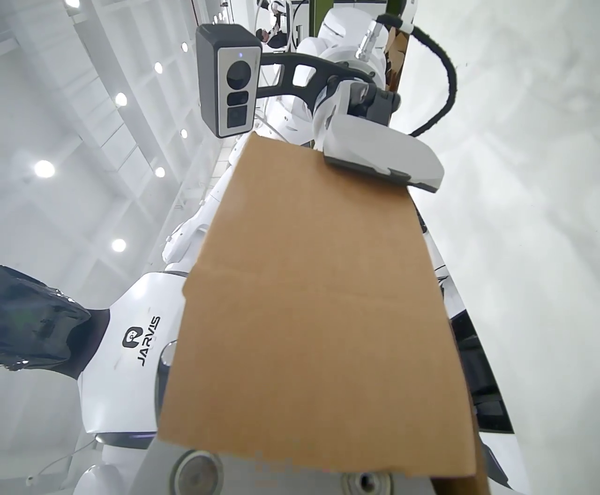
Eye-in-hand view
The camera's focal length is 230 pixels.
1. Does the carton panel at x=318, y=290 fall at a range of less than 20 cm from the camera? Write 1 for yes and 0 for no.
1
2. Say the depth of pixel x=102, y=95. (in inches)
133.7
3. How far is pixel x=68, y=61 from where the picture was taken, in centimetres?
284.3
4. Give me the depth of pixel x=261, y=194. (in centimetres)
8.4
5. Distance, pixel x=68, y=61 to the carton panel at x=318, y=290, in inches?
198.5
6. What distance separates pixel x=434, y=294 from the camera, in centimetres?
7.0
